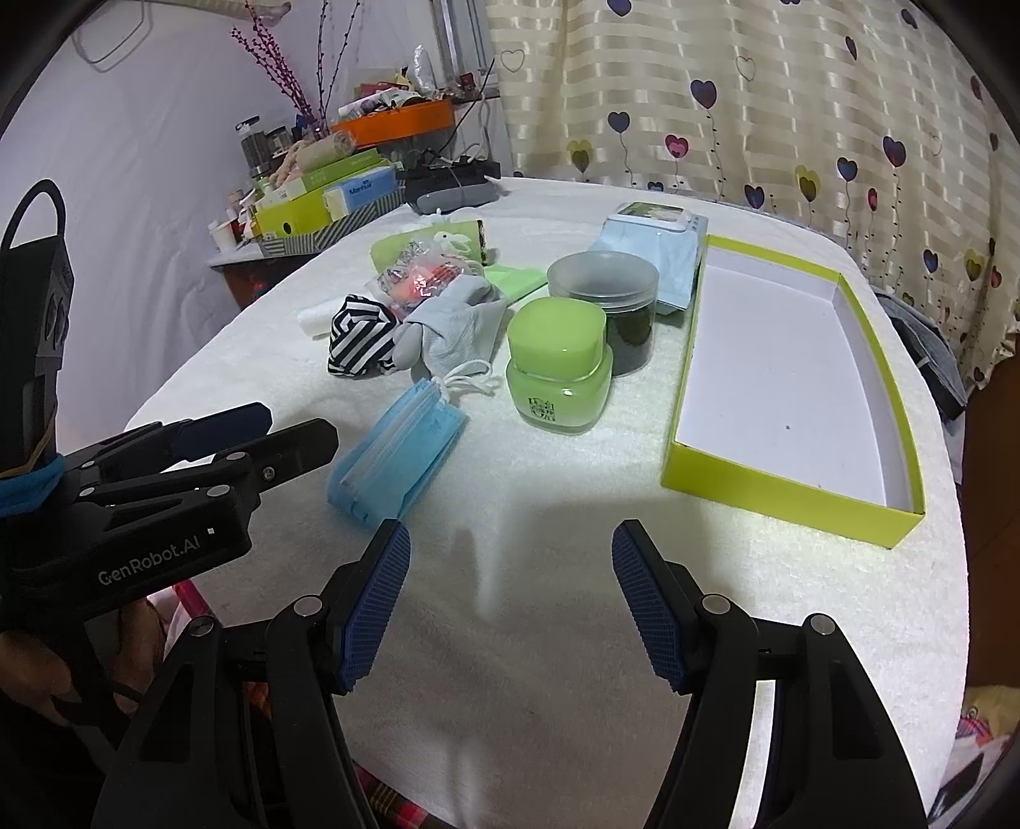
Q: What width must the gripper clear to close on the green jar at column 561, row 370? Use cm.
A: 5.4
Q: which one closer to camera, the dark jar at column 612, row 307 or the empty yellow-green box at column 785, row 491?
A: empty yellow-green box
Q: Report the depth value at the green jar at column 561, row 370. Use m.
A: 0.183
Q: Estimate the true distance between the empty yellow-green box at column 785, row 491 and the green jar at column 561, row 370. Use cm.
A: 12.1
